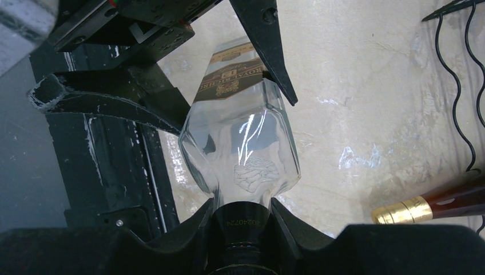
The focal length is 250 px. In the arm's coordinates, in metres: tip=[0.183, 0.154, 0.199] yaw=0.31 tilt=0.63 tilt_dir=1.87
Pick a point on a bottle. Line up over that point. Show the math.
Bottle: pixel (455, 200)
Where the gripper would land: (243, 201)
Error right in the image ~ 0.258 m
Error up in the image ~ -0.051 m
Image right, in the arm's axes = (cos(yaw), sin(yaw)) = (cos(0.31), sin(0.31)) = (0.952, 0.305)
Image up, in the arm's axes = (-sin(yaw), cos(yaw)) = (-0.305, 0.952)
Move = error right * image right + error up * image up = 0.258 * (0.952, 0.305) + (-0.051) * (-0.305, 0.952) = (0.261, 0.030) m
Goal = tip + move = (0.183, 0.154) + (0.261, 0.030) = (0.444, 0.184) m
Distance to move = sqrt(0.261**2 + 0.030**2) = 0.263 m
Lined up before moving (within 0.02 m)? 0.263 >= 0.02, so no
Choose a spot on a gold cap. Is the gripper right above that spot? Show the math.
Gold cap: pixel (408, 212)
Where the gripper would land: (243, 201)
Error right in the image ~ 0.205 m
Error up in the image ~ -0.069 m
Image right, in the arm's axes = (cos(yaw), sin(yaw)) = (cos(0.31), sin(0.31)) = (0.952, 0.305)
Image up, in the arm's axes = (-sin(yaw), cos(yaw)) = (-0.305, 0.952)
Move = error right * image right + error up * image up = 0.205 * (0.952, 0.305) + (-0.069) * (-0.305, 0.952) = (0.216, -0.003) m
Goal = tip + move = (0.183, 0.154) + (0.216, -0.003) = (0.399, 0.151) m
Distance to move = sqrt(0.216**2 + (-0.003)**2) = 0.216 m
Lined up (within 0.02 m)? 0.216 >= 0.02, so no
